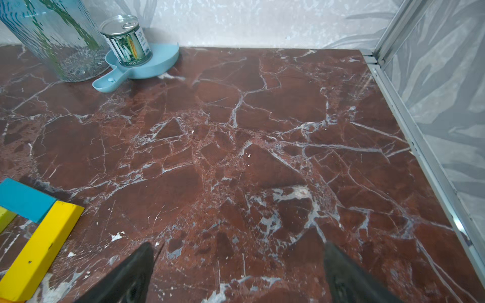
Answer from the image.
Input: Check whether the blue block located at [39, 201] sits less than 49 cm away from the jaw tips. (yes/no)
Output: yes
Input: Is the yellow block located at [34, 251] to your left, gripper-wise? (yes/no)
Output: yes
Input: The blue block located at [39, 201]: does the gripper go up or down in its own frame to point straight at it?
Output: down
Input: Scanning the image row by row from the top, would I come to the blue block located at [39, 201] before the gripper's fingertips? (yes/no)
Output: yes
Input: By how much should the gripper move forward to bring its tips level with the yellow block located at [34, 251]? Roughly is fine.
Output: 0.06 m
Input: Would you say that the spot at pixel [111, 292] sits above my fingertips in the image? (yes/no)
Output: no
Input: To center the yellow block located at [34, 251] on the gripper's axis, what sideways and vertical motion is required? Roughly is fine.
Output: left by 0.22 m; down by 0.09 m
